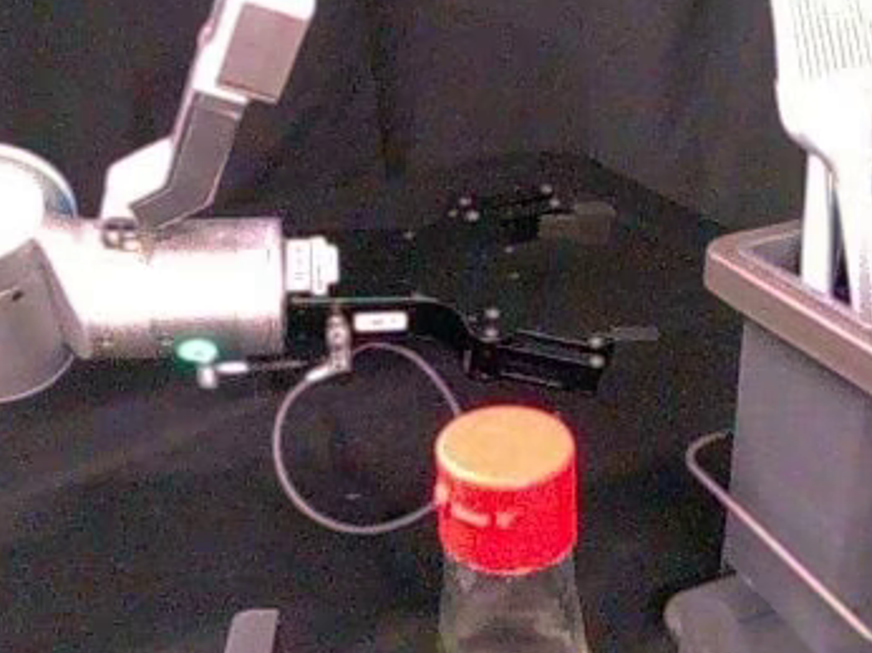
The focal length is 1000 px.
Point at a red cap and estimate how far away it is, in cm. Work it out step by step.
Pixel: (507, 457)
Edges: (505, 407), (505, 573)
Size in pixels = 573 - 407 = 166 px
Physical size ≈ 3.5 cm
Depth = focal length × physical size / size in pixels = 1000 × 3.5 / 166 = 21.1 cm
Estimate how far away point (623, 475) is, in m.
0.466
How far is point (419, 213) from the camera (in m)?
0.789
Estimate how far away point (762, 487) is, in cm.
32.1
